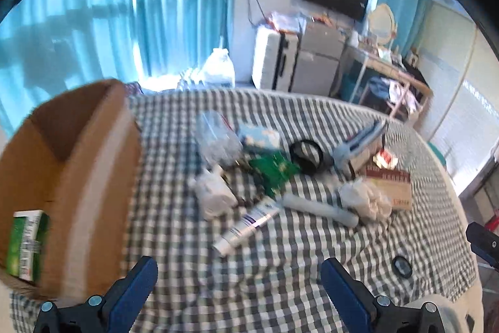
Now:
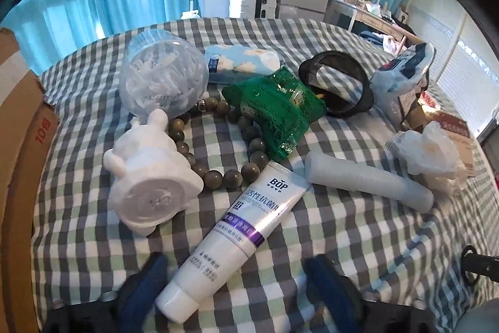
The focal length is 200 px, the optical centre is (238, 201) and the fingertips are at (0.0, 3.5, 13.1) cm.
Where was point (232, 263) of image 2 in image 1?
[246, 234]
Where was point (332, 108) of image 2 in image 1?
[304, 169]
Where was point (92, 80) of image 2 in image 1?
[165, 127]
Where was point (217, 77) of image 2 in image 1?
[245, 148]
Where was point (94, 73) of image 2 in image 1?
[166, 121]
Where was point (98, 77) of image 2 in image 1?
[170, 126]
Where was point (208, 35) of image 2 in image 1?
[240, 109]
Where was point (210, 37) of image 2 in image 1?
[241, 110]
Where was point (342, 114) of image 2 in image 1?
[309, 172]
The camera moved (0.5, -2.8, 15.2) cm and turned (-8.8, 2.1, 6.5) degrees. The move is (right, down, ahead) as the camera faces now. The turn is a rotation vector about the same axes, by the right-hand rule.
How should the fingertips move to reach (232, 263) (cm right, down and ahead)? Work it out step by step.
Same point in image 1: (246, 234)
Lens distortion: small
Corrected for the turn = (246, 234) rotated by (8.8, -2.1, -6.5) degrees = (241, 202)
Shift in y = 202 - 263 = -61 px
Pixels from centre = 202 - 201 = 1 px
Depth = (focal length * move down - pixels from centre * move ahead) / shift = (200 * (-2.8) - 1 * 15.2) / (-61) = (-560 - 15.2) / (-61) = -575.2 / (-61) = 9.4 cm
Right of the camera = (x - centre x) * depth / focal length = (232 - 238) * 9.4 / 200 = -0.3 cm
Down from the camera = (y - centre y) * depth / focal length = (263 - 201) * 9.4 / 200 = 2.9 cm
Offset = (right, down, depth) - fingertips = (-0.3, 2.9, 9.4) - (0.0, 3.5, 13.1) = (-0.3, -0.6, -3.7) cm
If I closed now, would that point be between the fingertips? maybe
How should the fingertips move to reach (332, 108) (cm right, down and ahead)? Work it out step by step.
Same point in image 1: (304, 169)
Lens distortion: too large to triangulate
Depth by eye ~ 15.0 cm
Right of the camera ~ 8.4 cm
Down from the camera ~ -8.3 cm
Offset = (right, down, depth) - fingertips = (8.4, -8.3, 15.0) - (0.0, 3.5, 13.1) = (8.4, -11.8, 1.9) cm
If I closed now, would that point be between the fingertips? no
